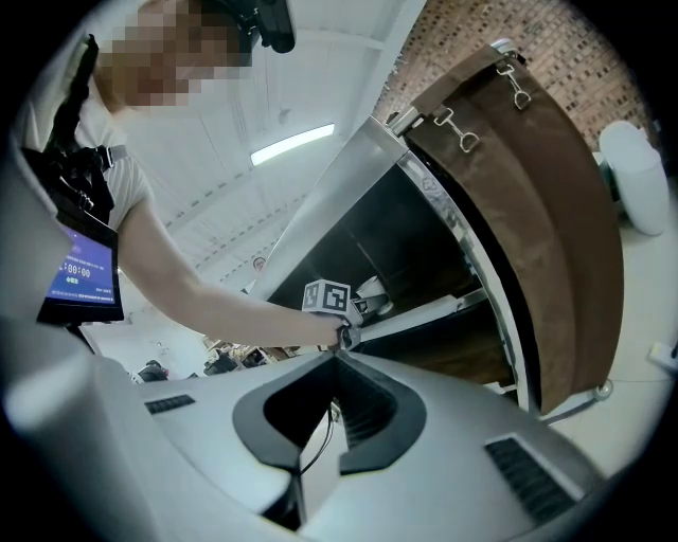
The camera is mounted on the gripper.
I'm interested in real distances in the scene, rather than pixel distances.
dist the spot at 218,365 to the spot at 431,218 - 3942 mm.
less depth (the spot at 366,238 vs the spot at 246,134) - The spot at 366,238.
the spot at 459,148 depth from viewpoint - 153 mm.
closer one (the spot at 218,365, the spot at 431,218) - The spot at 431,218.
camera range to the spot at 344,294 - 327 mm.
